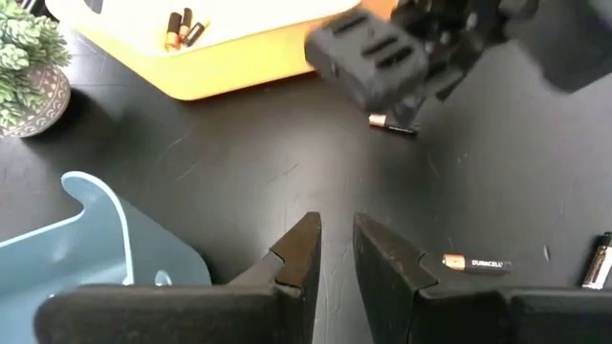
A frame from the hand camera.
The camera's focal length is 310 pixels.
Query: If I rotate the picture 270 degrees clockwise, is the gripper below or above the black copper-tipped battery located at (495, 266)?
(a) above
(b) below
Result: (b) below
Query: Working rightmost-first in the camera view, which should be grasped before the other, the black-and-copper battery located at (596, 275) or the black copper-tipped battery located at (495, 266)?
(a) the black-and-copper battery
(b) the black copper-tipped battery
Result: (a) the black-and-copper battery
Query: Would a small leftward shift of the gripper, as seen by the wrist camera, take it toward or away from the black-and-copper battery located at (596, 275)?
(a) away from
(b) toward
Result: (a) away from
